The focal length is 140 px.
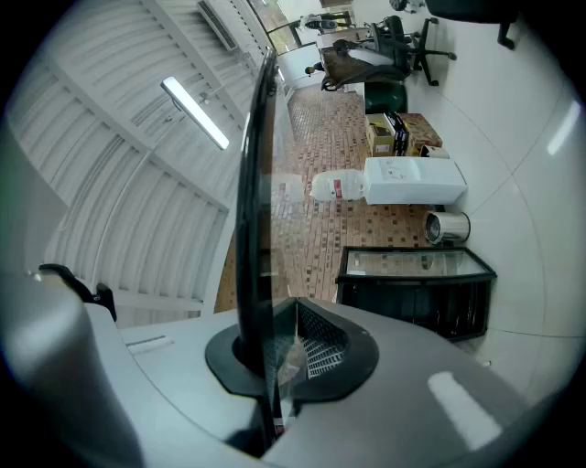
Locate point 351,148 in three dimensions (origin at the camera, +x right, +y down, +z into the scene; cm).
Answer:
(77.3, -113.0, 163.8)

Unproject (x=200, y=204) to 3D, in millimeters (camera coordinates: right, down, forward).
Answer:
(-1380, -403, 1805)

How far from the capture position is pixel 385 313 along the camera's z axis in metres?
0.78

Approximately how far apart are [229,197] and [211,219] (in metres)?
0.51

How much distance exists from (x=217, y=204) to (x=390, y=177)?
2.19 metres

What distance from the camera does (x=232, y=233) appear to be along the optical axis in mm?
1819

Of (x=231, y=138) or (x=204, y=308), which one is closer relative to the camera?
(x=204, y=308)

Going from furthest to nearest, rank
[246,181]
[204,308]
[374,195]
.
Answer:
[204,308] → [374,195] → [246,181]

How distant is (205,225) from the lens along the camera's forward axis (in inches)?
74.35

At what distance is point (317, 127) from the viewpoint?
210.7 centimetres

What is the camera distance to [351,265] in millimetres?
898

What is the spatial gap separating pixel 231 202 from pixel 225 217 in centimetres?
27.8

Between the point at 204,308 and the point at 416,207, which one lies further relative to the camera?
the point at 204,308

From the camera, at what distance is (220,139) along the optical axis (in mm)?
1519

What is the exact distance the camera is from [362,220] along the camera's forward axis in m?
1.24

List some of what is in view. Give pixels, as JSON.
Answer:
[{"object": "shelf", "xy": [256, 182]}, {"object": "fridge", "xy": [417, 287]}]

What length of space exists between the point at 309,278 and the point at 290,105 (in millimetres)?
4312

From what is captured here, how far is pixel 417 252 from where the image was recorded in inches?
30.40
